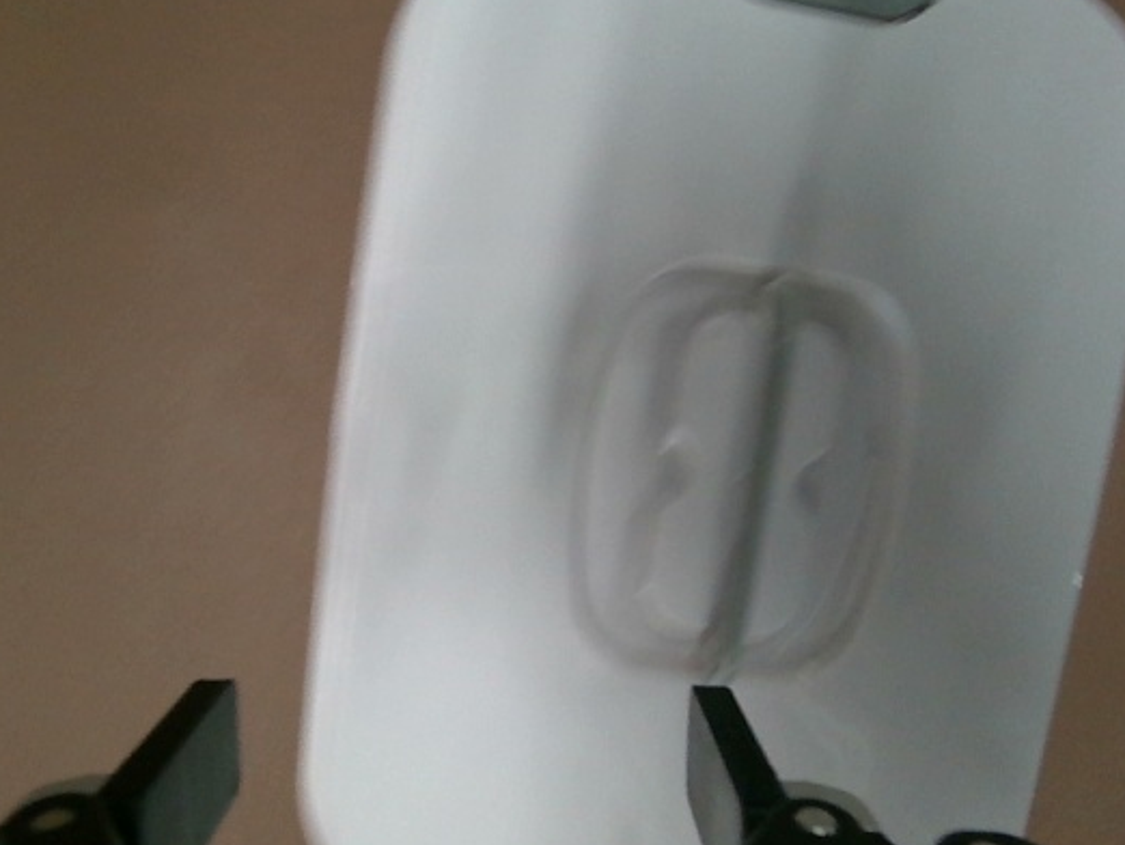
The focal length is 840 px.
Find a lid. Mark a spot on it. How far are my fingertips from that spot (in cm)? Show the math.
Where the fingertips would meet: at (465, 711), depth ≈ 16.4 cm
Lid: at (511, 257), depth ≈ 22.0 cm
Forward = object depth - fingertip depth = 22.0 - 16.4 = 5.6 cm
Right of the fingertips ≈ 0.9 cm
Down from the fingertips ≈ -9.8 cm
Distance = sqrt(forward^2 + right^2 + down^2) = sqrt(5.6^2 + 0.9^2 + (-9.8)^2) = 11.3 cm
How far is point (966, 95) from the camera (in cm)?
22.1
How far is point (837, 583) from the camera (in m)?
0.24
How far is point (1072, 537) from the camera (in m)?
0.24
